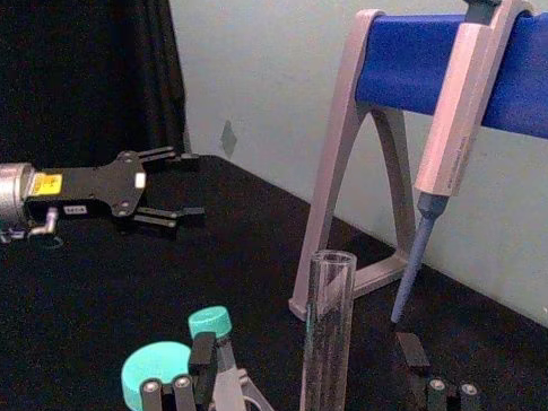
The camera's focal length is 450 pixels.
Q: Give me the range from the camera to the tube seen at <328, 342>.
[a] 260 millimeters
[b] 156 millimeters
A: b
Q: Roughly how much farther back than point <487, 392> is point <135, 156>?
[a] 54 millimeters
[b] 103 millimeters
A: b
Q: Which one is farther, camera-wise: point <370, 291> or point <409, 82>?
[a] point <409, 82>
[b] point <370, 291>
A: b
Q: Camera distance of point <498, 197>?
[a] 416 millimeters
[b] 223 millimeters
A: a
